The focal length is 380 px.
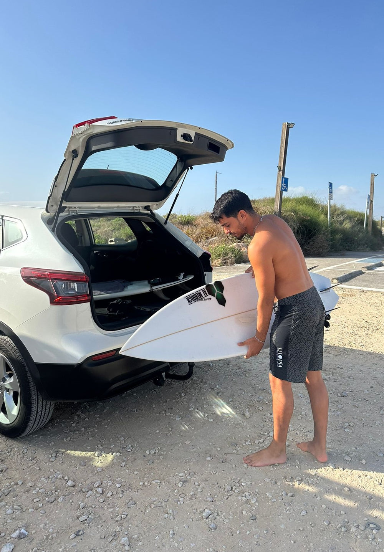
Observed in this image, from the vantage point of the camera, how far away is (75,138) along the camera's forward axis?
7.79 feet

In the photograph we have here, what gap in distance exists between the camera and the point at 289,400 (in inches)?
94.7

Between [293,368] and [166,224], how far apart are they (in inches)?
76.1

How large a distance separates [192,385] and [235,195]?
6.33ft

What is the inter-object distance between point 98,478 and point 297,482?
1234mm

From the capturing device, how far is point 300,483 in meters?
2.30

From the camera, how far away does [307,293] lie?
238 centimetres

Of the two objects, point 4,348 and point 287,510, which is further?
point 4,348

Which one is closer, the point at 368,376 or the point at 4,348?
the point at 4,348

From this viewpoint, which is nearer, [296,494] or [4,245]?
[296,494]

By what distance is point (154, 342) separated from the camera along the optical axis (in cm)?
261

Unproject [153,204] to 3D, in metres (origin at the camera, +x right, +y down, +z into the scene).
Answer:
(-0.36, -0.68, 3.54)

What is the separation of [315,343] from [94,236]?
2.95m

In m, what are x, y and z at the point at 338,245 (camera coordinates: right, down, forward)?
(6.26, -1.32, 16.16)

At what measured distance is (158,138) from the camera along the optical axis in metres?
2.56

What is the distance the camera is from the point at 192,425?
9.55 ft

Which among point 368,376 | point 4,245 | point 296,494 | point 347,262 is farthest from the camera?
point 347,262

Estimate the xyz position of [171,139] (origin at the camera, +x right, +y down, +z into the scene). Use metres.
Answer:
(-0.14, -0.95, 2.63)

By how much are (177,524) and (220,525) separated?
23cm

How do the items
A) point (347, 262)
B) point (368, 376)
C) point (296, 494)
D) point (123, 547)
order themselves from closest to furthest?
1. point (123, 547)
2. point (296, 494)
3. point (368, 376)
4. point (347, 262)

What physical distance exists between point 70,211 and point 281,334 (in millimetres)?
1819

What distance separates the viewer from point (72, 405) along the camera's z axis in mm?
3213

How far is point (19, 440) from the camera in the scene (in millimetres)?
2734
